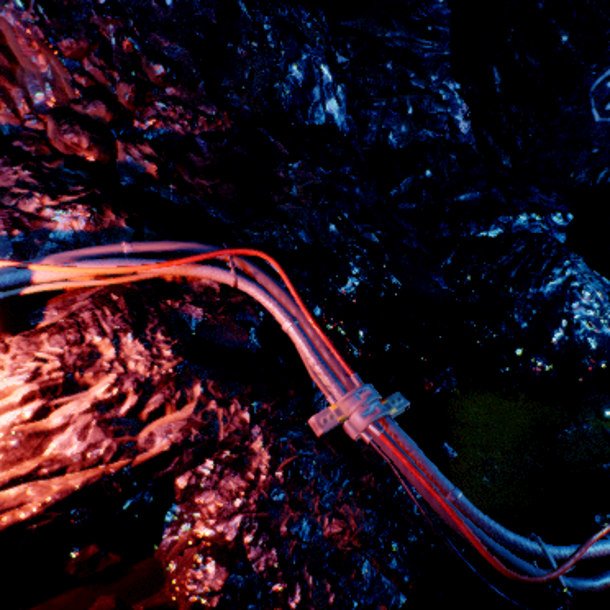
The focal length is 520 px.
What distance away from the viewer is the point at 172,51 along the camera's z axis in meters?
3.44

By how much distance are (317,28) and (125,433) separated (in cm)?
292

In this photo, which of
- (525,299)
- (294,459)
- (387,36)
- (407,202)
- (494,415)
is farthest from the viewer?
(407,202)

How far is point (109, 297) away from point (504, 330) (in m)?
2.53

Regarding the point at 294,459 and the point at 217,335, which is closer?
the point at 294,459

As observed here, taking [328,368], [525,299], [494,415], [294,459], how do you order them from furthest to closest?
1. [525,299]
2. [494,415]
3. [328,368]
4. [294,459]

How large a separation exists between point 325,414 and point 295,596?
2.64 feet

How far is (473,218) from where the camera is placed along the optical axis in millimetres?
4158

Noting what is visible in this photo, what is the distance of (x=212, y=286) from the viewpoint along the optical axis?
297 centimetres

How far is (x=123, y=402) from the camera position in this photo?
2508 mm

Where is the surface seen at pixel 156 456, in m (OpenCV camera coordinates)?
(-0.62, 0.65, 2.41)

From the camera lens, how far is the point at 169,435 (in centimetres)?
248

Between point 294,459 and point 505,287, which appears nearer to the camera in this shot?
point 294,459

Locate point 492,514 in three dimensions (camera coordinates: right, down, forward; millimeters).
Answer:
(935, 1032, 2493)

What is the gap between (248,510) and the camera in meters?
2.30

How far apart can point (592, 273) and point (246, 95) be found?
2.95 metres

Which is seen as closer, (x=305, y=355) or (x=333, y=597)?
(x=333, y=597)

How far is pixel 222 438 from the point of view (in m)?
2.51

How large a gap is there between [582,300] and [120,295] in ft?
10.2

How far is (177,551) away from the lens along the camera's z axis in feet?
7.41

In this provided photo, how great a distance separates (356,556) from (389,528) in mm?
200

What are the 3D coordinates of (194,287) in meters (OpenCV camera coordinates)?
(-0.57, -0.10, 2.98)

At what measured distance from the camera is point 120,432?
8.06 ft
